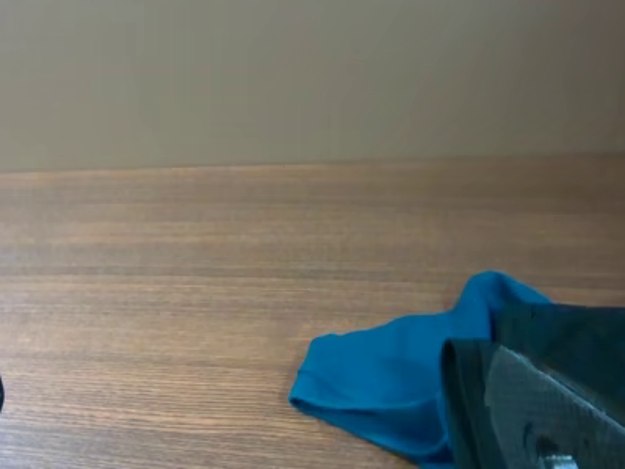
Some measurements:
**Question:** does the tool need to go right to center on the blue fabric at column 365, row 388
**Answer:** Yes.

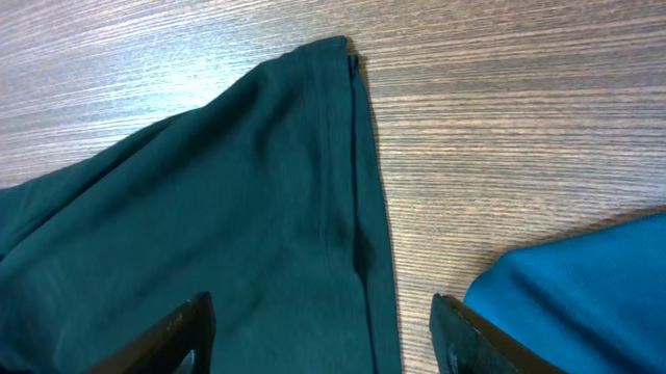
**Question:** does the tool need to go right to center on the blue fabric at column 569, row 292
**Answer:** Yes.

